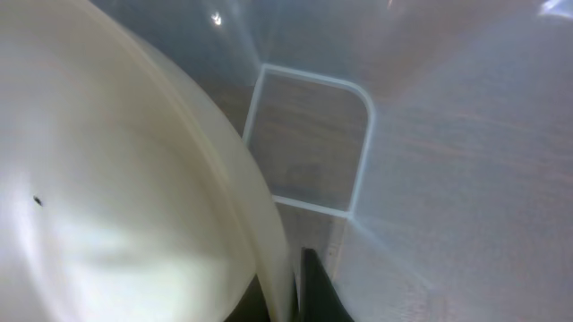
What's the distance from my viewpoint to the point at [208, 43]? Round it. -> It's roughly 18 centimetres from the lens.
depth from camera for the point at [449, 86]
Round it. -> Maybe 17 centimetres.
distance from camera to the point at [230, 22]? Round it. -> Somewhere near 18 centimetres.
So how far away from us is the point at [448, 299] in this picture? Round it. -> About 16 centimetres.
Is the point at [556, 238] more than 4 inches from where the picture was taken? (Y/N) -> Y
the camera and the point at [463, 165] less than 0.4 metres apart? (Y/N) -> Y
